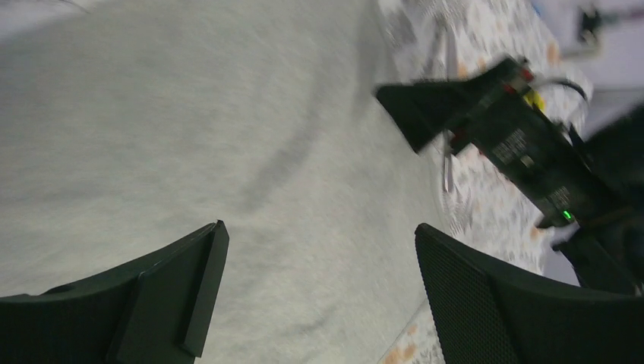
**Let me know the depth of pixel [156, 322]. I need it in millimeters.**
It's 87 millimeters away.

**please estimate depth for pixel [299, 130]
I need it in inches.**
I'd estimate 12.6 inches.

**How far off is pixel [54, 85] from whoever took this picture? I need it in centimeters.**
Depth: 20.9 centimeters.

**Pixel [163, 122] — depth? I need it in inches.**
Maybe 9.8 inches.

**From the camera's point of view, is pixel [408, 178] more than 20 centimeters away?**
Yes.

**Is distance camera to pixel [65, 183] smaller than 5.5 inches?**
No.

